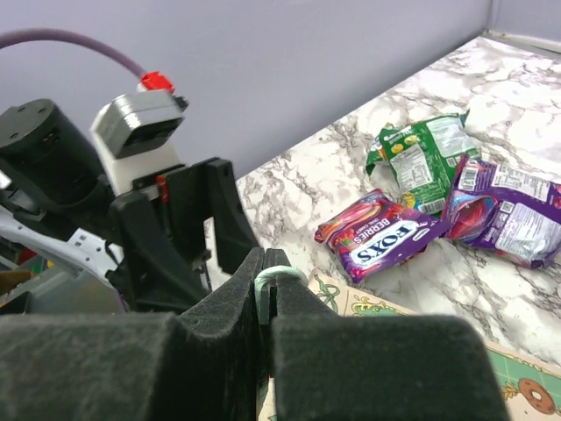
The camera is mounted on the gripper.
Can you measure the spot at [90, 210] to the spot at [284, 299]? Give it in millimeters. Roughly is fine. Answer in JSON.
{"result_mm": 245}

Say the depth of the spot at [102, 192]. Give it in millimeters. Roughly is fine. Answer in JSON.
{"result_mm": 274}

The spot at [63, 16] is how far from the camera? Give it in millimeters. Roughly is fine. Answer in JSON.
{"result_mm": 504}

